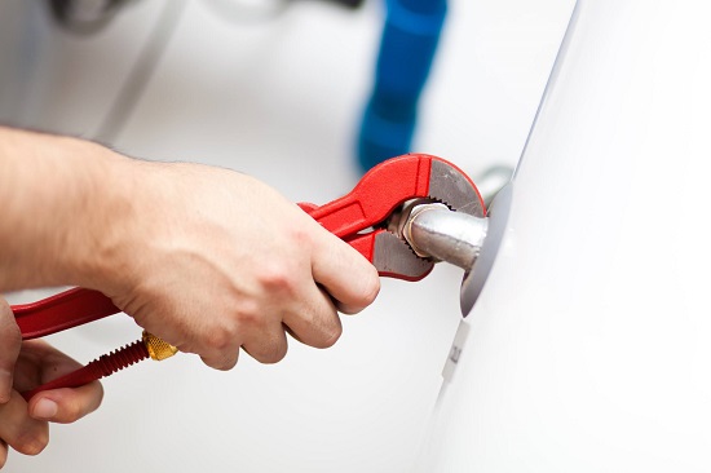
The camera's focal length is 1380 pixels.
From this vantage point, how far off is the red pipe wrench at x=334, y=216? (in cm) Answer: 70.1cm
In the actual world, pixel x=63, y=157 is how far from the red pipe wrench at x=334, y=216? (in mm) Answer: 143mm
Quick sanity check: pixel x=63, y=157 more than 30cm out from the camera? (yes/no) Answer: yes
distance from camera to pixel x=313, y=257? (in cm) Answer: 68.4cm
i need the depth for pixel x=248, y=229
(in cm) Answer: 67.5cm
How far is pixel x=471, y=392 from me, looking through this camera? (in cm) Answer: 63.4cm
